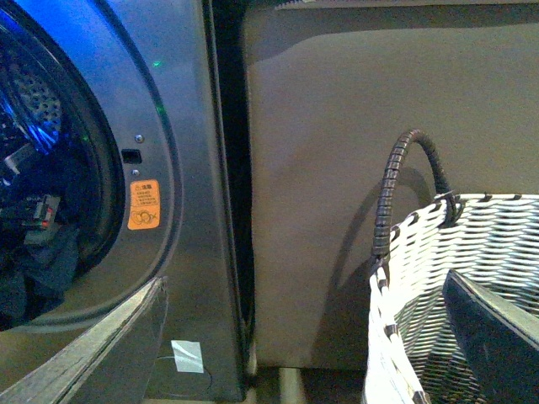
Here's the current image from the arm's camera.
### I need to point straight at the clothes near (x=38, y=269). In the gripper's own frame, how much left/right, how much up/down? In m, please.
left: 0.272m, down: 0.183m

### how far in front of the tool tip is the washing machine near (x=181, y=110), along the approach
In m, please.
about 0.210m

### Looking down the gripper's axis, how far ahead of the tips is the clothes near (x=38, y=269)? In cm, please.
about 21.4cm

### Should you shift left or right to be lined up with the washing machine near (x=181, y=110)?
left

